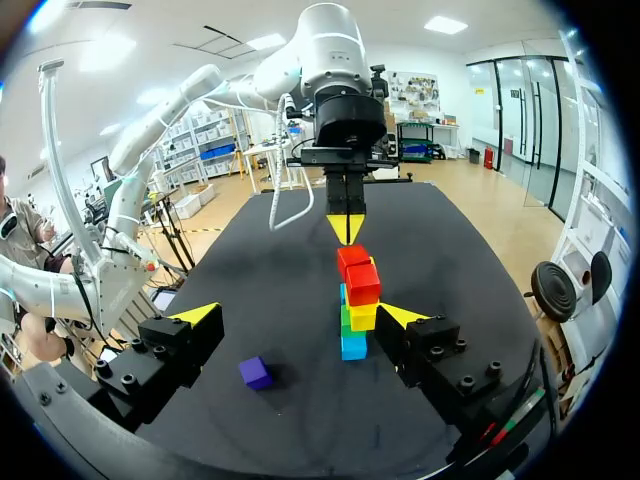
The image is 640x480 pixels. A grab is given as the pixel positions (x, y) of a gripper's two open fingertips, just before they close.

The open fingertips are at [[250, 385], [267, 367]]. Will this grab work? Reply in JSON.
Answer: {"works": false, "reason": "too_narrow"}

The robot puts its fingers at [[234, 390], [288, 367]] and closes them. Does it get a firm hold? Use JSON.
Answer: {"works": true}

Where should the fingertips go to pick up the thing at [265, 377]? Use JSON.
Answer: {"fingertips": [[241, 382], [277, 368]]}

